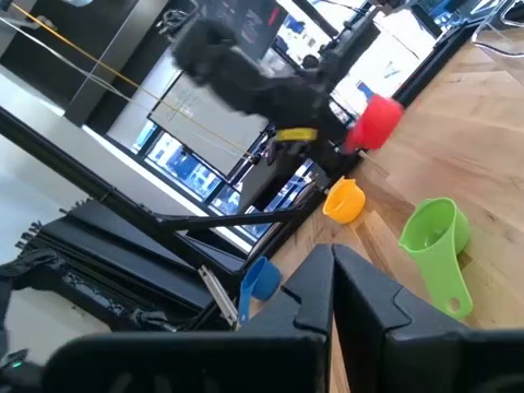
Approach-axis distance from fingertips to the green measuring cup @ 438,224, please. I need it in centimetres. Around 24.0 centimetres forward.
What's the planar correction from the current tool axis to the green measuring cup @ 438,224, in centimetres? It's 13.0 centimetres to the right and 9.9 centimetres down.
